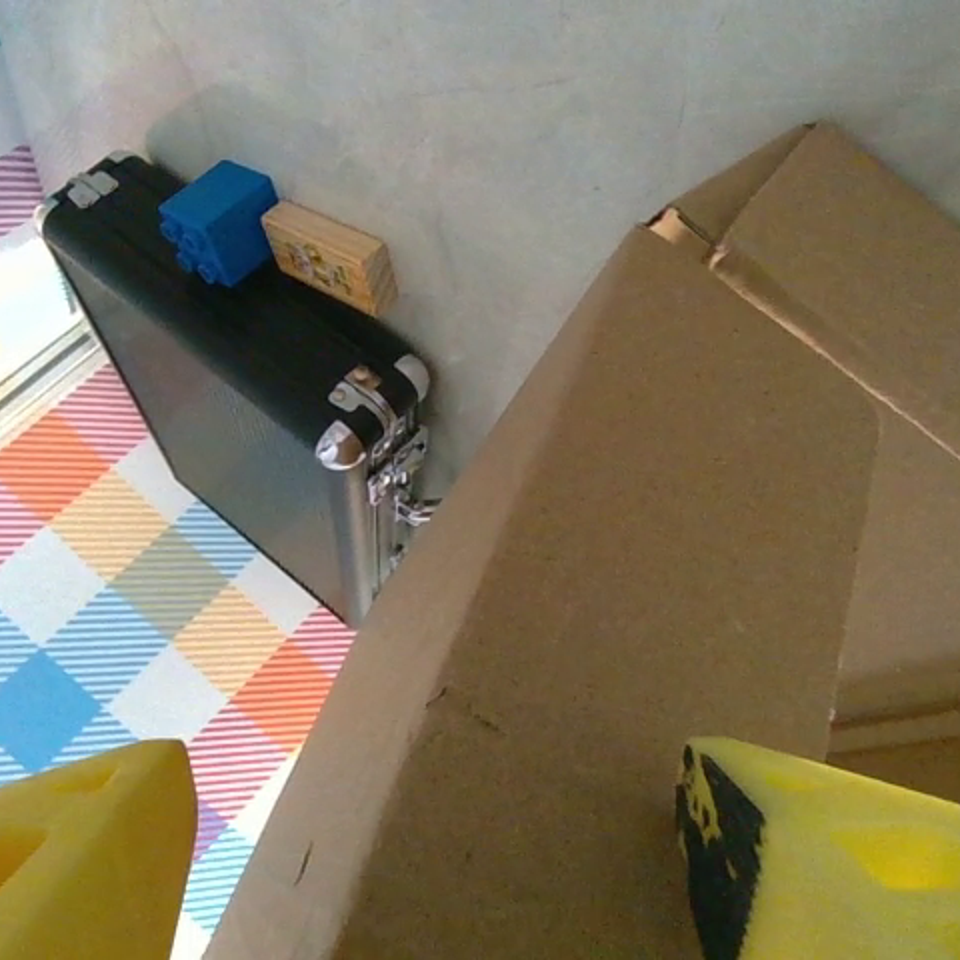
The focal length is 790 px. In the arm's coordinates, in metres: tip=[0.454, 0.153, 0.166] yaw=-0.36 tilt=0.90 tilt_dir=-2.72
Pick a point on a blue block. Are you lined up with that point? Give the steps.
Blue block: at (215, 223)
Spot straight below the gripper: (433, 778)
Error right in the picture: about -0.222 m
Error up in the picture: about -0.122 m (measured parallel to the ground, though from here the point appears above the landing spot)
Picture right, in the arm's axes = (cos(yaw), sin(yaw)) = (cos(-0.36), sin(-0.36)) = (0.936, -0.352)
Picture up, in the arm's axes = (-sin(yaw), cos(yaw)) = (0.352, 0.936)
Move = error right * picture right + error up * picture up = -0.222 * (0.936, -0.352) + (-0.122) * (0.352, 0.936) = (-0.251, -0.036) m
Target = tip + move = (0.454, 0.153) + (-0.251, -0.036) = (0.203, 0.117) m
Length of the move = sqrt((-0.251)^2 + (-0.036)^2) = 0.254 m
Lined up (within 0.02 m)? 0.254 >= 0.02, so no
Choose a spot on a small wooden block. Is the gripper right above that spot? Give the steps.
Small wooden block: at (327, 253)
Spot straight below the gripper: (433, 778)
Error right in the picture: about -0.178 m
Error up in the picture: about -0.125 m (measured parallel to the ground, though from here the point appears above the landing spot)
Picture right, in the arm's axes = (cos(yaw), sin(yaw)) = (cos(-0.36), sin(-0.36)) = (0.936, -0.352)
Picture up, in the arm's axes = (-sin(yaw), cos(yaw)) = (0.352, 0.936)
Move = error right * picture right + error up * picture up = -0.178 * (0.936, -0.352) + (-0.125) * (0.352, 0.936) = (-0.211, -0.054) m
Target = tip + move = (0.454, 0.153) + (-0.211, -0.054) = (0.243, 0.099) m
Length of the move = sqrt((-0.211)^2 + (-0.054)^2) = 0.218 m
Lined up (within 0.02 m)? 0.218 >= 0.02, so no
